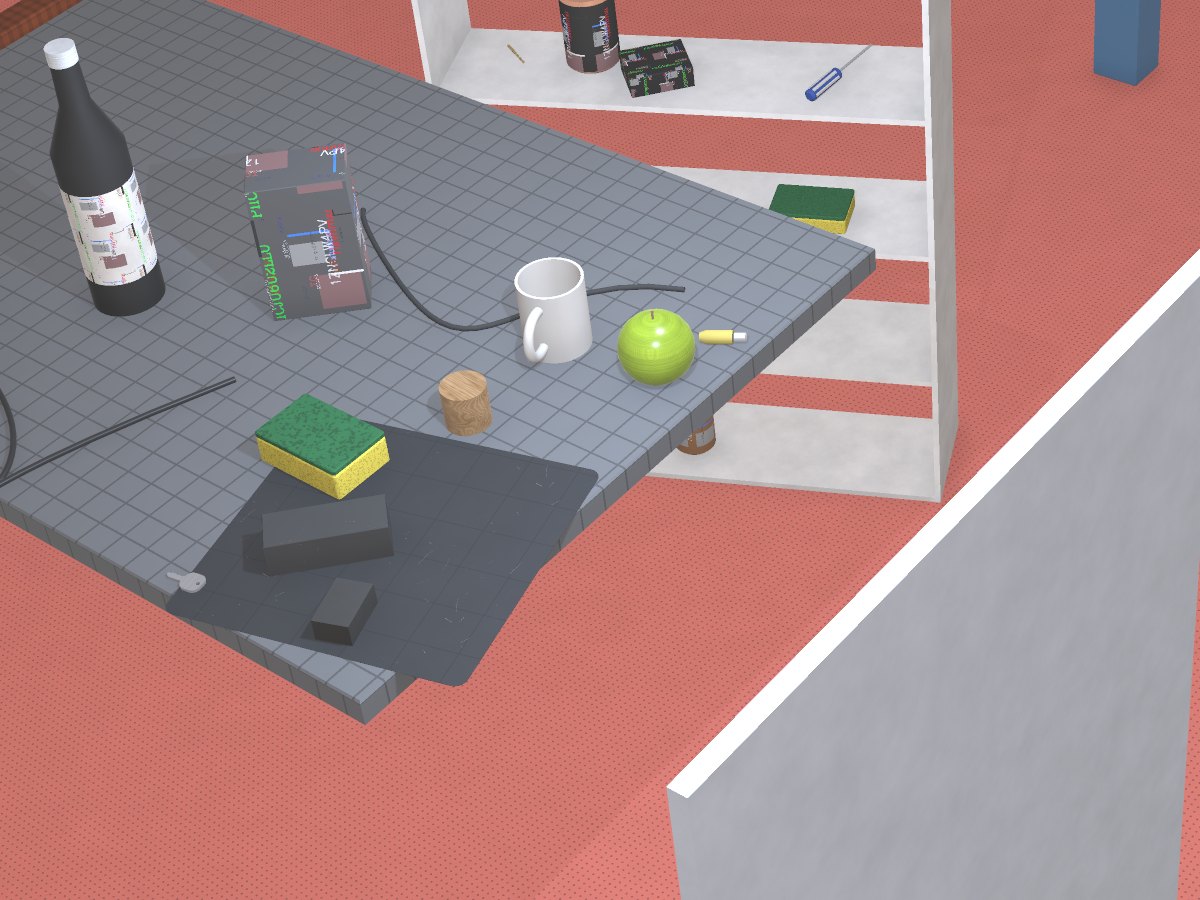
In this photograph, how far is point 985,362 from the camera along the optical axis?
384.2cm

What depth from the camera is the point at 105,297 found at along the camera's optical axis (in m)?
2.572

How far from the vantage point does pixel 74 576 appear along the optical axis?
3689mm

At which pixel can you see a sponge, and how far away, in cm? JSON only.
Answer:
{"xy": [322, 446], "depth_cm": 233.0}

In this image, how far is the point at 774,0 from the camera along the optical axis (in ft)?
15.507

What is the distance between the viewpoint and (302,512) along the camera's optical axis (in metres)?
2.262

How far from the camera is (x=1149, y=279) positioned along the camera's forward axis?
3955mm

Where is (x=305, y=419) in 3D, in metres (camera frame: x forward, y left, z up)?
(2.364, 0.278, 0.029)

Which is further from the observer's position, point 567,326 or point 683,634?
point 683,634

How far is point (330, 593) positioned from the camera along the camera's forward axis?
2195mm

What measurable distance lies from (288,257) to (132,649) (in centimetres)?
121.2

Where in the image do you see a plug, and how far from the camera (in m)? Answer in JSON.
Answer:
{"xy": [722, 337], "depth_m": 2.432}

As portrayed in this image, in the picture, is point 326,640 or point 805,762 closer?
point 805,762

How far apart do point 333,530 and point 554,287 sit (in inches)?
14.95

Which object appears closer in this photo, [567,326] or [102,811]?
[567,326]

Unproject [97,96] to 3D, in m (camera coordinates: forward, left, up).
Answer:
(2.924, 0.587, 0.413)

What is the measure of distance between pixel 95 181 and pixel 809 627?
1349mm

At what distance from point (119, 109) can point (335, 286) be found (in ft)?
1.713

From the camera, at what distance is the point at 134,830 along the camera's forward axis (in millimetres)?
3292
